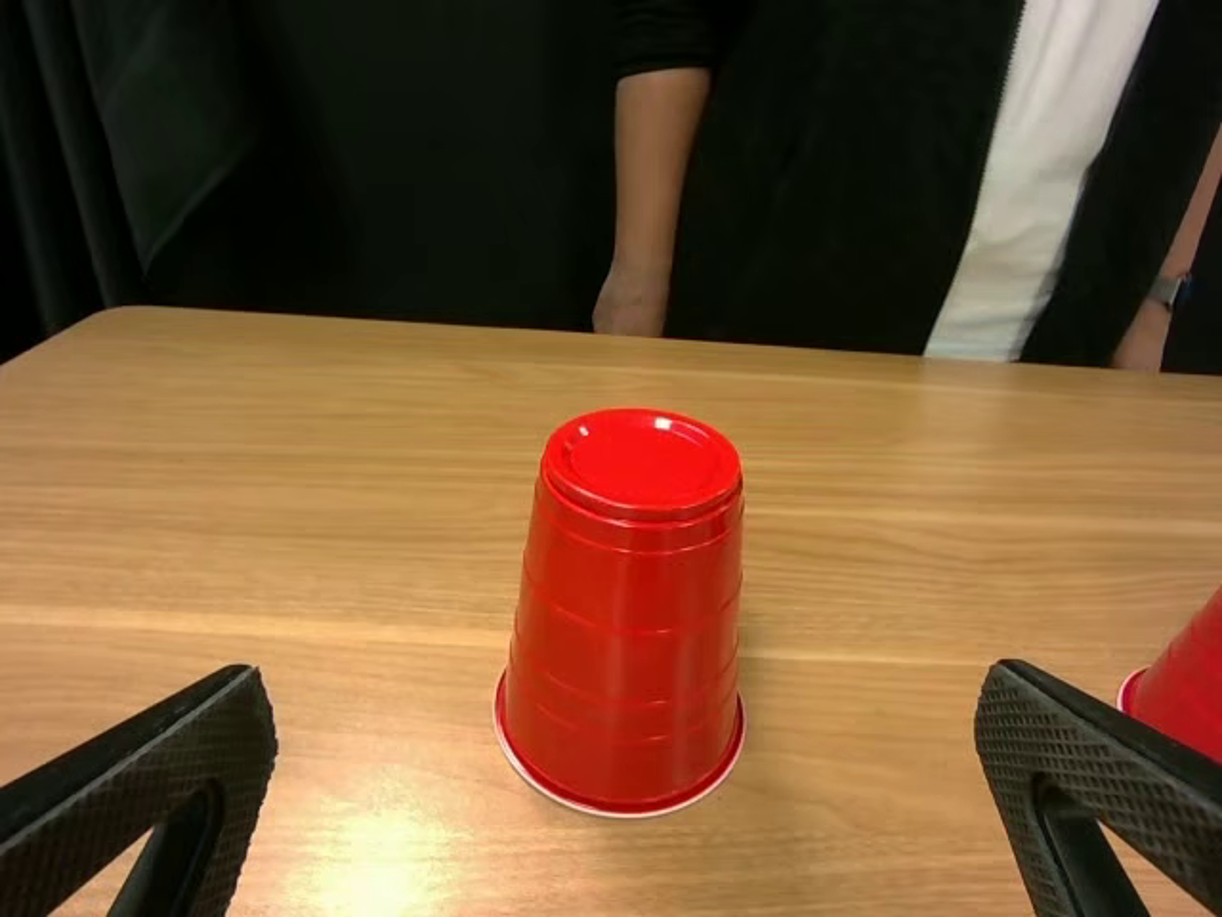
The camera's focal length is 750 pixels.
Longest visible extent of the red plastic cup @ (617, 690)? It measures roughly 13.5 cm.
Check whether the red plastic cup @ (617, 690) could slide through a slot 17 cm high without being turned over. Yes.
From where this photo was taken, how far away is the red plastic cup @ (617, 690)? Its depth is about 23.0 cm.
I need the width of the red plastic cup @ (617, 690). I'd estimate 7.1 cm.
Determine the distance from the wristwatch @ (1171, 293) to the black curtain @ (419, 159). Roughly 66.1 cm.
